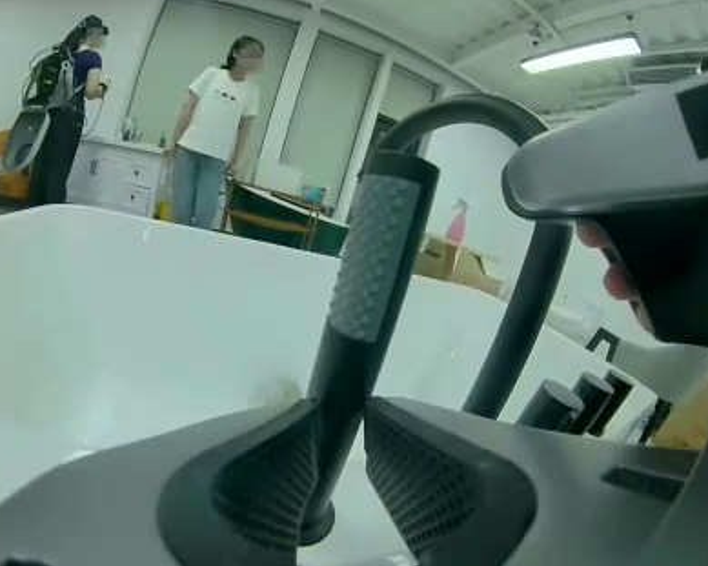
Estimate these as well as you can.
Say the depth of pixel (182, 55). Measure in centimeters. It's about 196.1 centimeters away.
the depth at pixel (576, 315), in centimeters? It's roughly 227.4 centimeters from the lens.
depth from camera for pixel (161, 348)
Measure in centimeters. About 64.4 centimeters from the camera.
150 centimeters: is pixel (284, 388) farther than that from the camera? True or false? false
